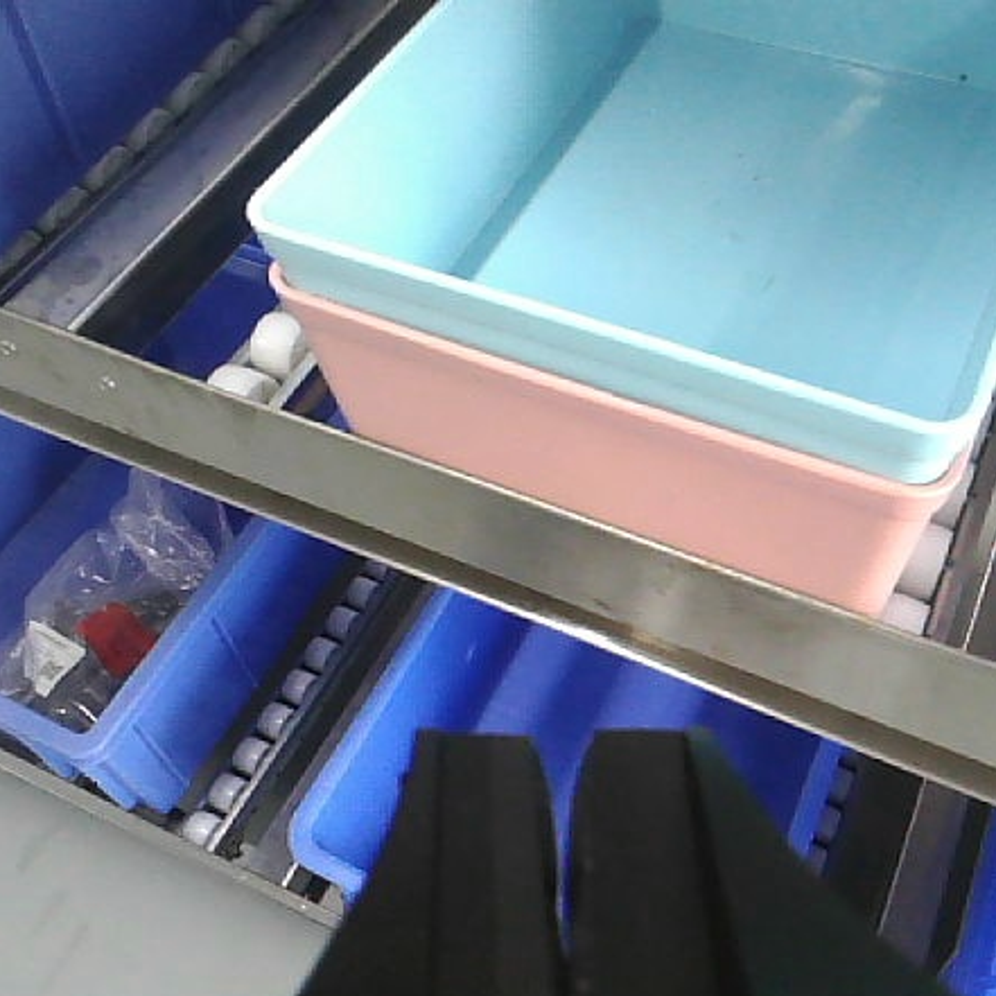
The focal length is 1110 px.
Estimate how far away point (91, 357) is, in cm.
47.3
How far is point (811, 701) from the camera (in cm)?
41.8
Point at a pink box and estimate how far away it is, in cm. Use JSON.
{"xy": [809, 525], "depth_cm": 35.1}
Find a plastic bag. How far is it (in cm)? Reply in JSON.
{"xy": [95, 615], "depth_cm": 94.3}
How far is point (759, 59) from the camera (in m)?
0.540
